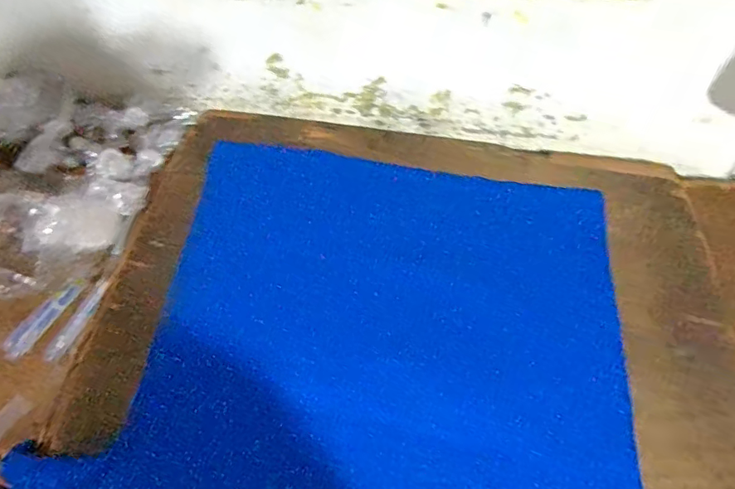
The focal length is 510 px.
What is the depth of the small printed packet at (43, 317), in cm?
73.1
